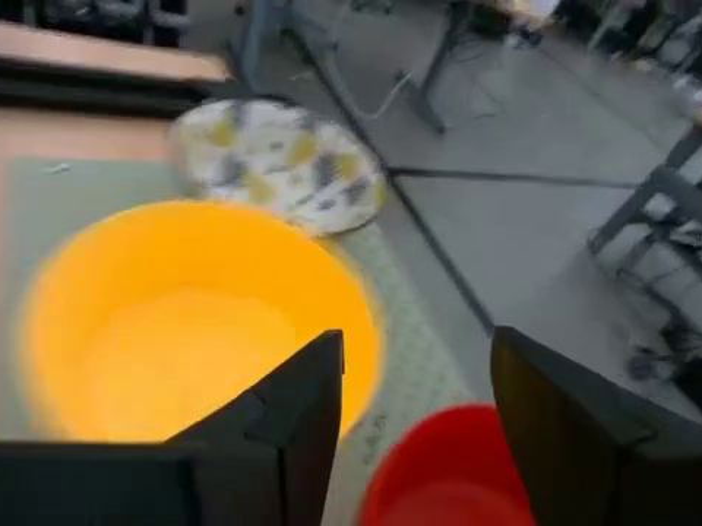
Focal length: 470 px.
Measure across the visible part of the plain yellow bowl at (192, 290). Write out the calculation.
Real span ≈ 12.0 cm
Opposite edges: (20, 324), (373, 315)
Apparent span = sqrt((373 - 20)^2 + (324 - 315)^2) = 353 px
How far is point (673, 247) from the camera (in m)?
2.302
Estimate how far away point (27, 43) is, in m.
0.556
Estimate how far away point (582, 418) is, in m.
0.068
